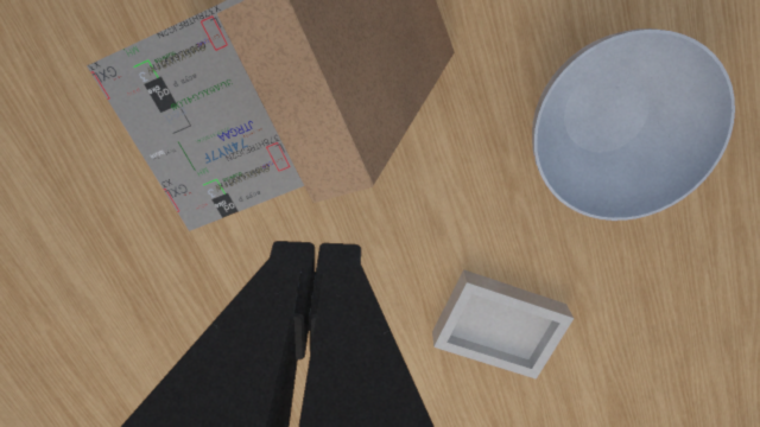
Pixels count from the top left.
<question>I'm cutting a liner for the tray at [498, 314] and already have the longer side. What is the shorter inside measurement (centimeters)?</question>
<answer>Approximately 5.3 cm</answer>
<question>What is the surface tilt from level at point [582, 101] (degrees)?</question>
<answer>Approximately 0°</answer>
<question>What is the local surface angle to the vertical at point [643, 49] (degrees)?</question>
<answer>Approximately 42°</answer>
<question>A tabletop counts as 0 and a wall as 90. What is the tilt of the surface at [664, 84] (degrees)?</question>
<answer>Approximately 40°</answer>
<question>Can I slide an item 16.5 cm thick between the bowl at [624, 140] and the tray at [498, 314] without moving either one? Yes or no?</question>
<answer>No</answer>
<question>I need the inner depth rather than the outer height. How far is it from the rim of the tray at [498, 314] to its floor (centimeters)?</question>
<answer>Approximately 1.3 cm</answer>
